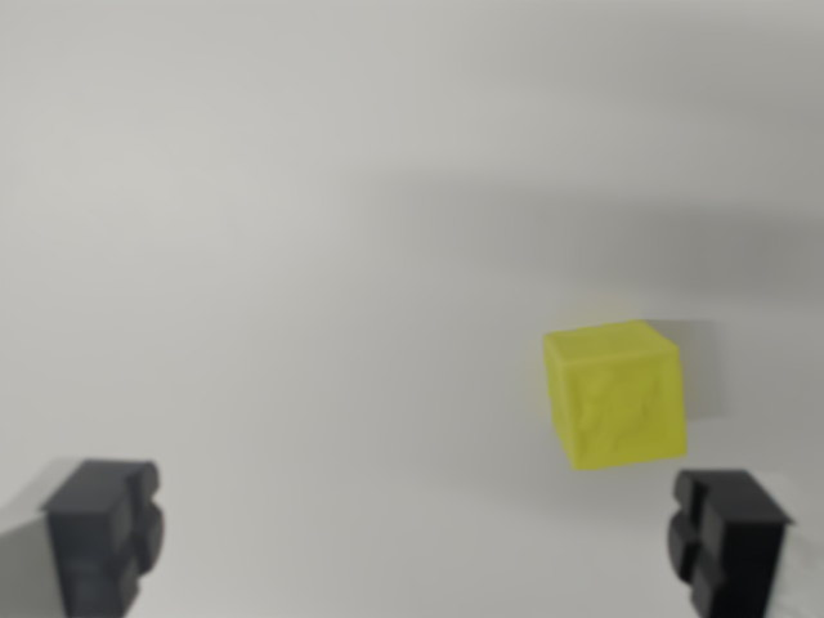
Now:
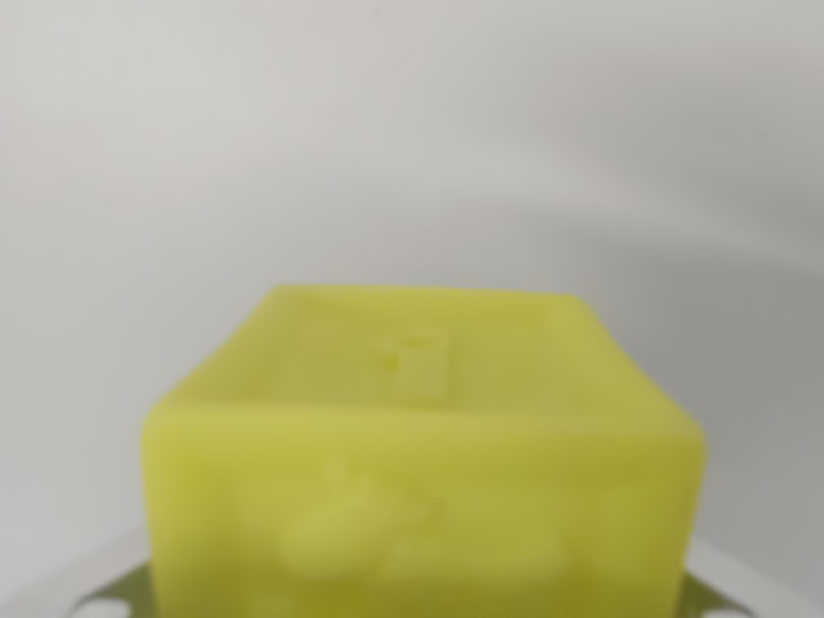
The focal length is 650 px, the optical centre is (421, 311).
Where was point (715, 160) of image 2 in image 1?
[797, 256]
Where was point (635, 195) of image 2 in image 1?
[745, 290]
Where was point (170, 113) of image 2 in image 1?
[413, 300]
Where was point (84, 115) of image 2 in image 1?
[356, 313]
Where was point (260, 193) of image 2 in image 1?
[479, 340]
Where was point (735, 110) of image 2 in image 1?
[805, 220]
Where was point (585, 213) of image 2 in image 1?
[711, 308]
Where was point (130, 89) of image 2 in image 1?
[385, 290]
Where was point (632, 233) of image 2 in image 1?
[748, 316]
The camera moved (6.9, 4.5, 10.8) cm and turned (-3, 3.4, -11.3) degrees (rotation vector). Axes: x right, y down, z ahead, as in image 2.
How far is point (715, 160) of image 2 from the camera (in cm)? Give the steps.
In image 1: (797, 256)
Lens distortion: small
Without the rotation = (797, 256) rotated by (3, -3.4, 11.3) degrees = (755, 293)
Parallax in y = 293 - 160 = 133 px
Pixels from centre = 293 - 311 = -18 px
Depth = (focal length * move down - pixels from centre * move ahead) / parallax = (650 * 4.5 - (-18) * 10.8) / 133 = (2925 - (-194.4)) / 133 = 3119.4 / 133 = 23.5 cm
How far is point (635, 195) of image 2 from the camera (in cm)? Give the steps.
In image 1: (745, 290)
Lens distortion: small
Without the rotation = (745, 290) rotated by (3, -3.4, 11.3) degrees = (700, 316)
Parallax in y = 316 - 195 = 121 px
Pixels from centre = 316 - 311 = 5 px
Depth = (focal length * move down - pixels from centre * move ahead) / parallax = (650 * 4.5 - 5 * 10.8) / 121 = (2925 - 54) / 121 = 2871 / 121 = 23.7 cm
